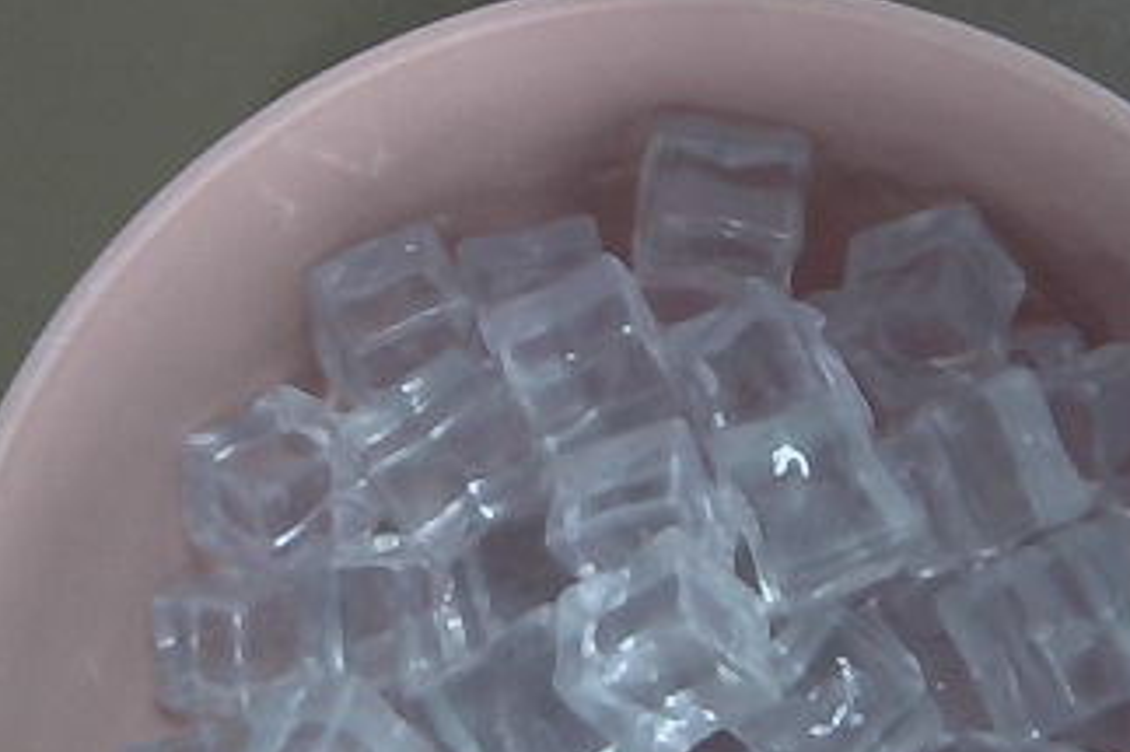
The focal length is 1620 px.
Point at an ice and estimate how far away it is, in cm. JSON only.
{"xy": [659, 641], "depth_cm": 22.5}
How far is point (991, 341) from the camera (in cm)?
24.8
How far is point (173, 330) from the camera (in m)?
0.24
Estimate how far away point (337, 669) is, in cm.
24.7
